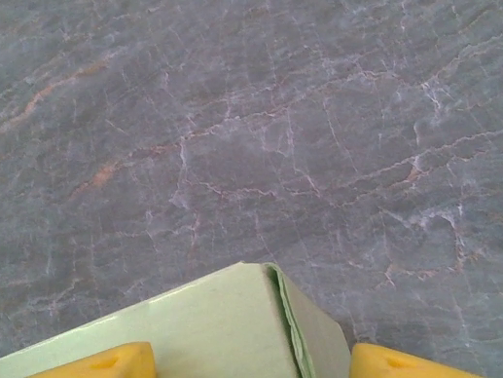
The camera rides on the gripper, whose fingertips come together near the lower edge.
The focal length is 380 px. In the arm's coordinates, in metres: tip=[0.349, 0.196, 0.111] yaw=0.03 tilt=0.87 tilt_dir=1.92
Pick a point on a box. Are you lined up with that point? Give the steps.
Box: at (219, 368)
Spot straight below the gripper: (253, 362)
Offset right in the image ≈ -0.006 m
Offset up in the image ≈ -0.002 m
Image right, in the arm's axes = (cos(yaw), sin(yaw)) = (cos(0.03), sin(0.03)) = (1.000, 0.030)
Image up, in the arm's axes = (-sin(yaw), cos(yaw)) = (-0.030, 1.000)
Move = offset right × image right + offset up × image up = -0.006 × (1.000, 0.030) + (-0.002) × (-0.030, 1.000) = (-0.006, -0.002) m
Target = tip + move = (0.349, 0.196) + (-0.006, -0.002) = (0.343, 0.194) m
Distance to move = √((-0.006)² + (-0.002)²) = 0.006 m
Lined up (within 0.02 m)? 0.006 < 0.02, so yes
